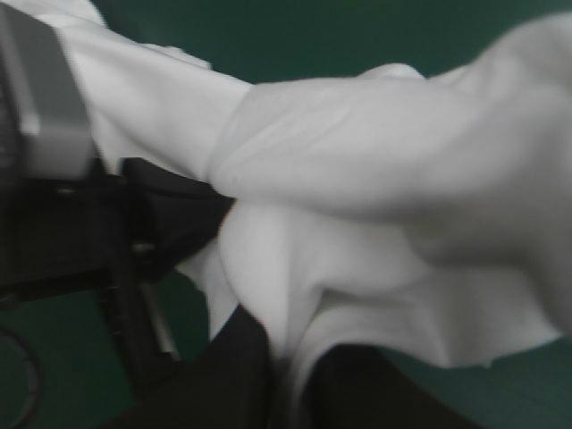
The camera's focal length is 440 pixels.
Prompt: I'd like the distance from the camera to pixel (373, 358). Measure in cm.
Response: Its depth is about 8.1 centimeters.

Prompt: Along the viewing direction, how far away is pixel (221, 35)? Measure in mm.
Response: Around 308 millimeters.

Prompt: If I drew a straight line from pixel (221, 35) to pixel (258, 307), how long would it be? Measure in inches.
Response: The distance is about 9.9 inches.

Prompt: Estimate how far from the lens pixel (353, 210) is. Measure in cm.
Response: It's 14.4 centimeters away.

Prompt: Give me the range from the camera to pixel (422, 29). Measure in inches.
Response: The camera is 9.0 inches from pixel (422, 29).

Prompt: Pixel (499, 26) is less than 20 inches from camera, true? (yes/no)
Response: yes

